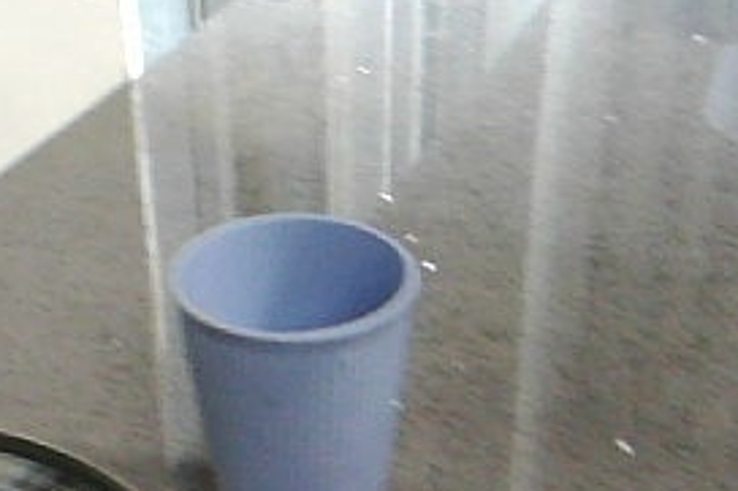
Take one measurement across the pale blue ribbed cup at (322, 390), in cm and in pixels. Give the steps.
Physical size: about 7.1 cm
Endpoints: (196, 390), (402, 390)
Size in pixels = 402 - 196 = 206 px
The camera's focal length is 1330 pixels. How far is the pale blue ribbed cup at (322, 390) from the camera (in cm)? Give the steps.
Depth = focal length * physical size / size in pixels = 1330 * 7.1 / 206 = 45.8 cm
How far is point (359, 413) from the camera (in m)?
0.448
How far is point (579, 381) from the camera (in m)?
0.585
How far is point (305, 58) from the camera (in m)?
0.895
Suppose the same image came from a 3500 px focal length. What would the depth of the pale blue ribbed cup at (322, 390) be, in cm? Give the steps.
Depth = focal length * physical size / size in pixels = 3500 * 7.1 / 206 = 120.6 cm
